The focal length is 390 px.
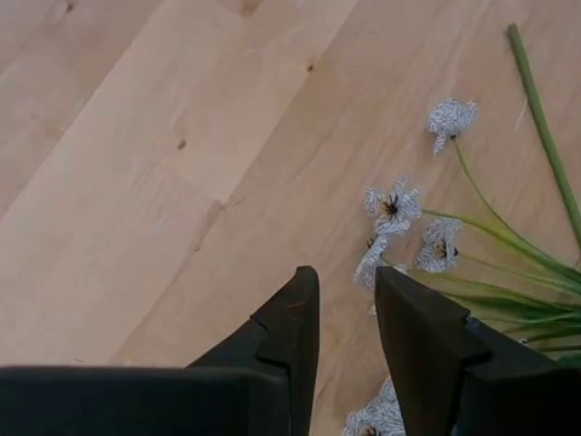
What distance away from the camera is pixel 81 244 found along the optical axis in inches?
8.28

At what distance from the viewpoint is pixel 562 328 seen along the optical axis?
0.695ft

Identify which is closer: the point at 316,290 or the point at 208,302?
the point at 316,290

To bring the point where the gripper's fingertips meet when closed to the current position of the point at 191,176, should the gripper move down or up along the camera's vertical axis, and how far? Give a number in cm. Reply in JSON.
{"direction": "up", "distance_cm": 4.3}

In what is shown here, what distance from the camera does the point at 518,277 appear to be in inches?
8.50

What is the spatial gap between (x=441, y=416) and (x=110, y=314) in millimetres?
185

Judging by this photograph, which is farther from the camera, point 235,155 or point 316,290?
point 235,155

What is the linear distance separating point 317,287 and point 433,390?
0.036 meters

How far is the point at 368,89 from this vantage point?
228mm

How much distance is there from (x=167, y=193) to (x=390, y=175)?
0.124 meters

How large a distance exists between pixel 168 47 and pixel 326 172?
0.376 ft

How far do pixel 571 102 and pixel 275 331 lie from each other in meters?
0.257

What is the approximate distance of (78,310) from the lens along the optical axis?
0.206 meters

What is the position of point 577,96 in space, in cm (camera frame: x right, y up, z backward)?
(17.8, 7.6, -23.3)

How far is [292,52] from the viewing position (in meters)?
0.229

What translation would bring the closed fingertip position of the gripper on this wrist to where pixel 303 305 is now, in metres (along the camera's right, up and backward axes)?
(-0.013, 0.002, 0.029)

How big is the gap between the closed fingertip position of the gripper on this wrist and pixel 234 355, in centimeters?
5.3

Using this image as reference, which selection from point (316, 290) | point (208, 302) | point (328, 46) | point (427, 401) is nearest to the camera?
point (427, 401)

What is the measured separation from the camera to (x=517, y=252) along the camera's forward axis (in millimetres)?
218

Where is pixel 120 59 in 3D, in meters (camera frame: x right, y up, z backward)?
(-0.096, 0.089, -0.225)

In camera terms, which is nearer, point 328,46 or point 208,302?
point 208,302

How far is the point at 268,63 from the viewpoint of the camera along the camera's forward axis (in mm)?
228

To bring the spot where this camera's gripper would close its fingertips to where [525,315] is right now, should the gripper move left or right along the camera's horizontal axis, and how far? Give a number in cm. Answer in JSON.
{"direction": "right", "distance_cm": 11.7}

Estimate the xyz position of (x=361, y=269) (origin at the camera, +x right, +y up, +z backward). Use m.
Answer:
(0.037, -0.027, -0.206)

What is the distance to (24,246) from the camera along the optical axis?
20.9 centimetres

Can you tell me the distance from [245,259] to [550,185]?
184mm

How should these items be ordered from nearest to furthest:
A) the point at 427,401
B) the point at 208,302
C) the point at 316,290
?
the point at 427,401
the point at 316,290
the point at 208,302
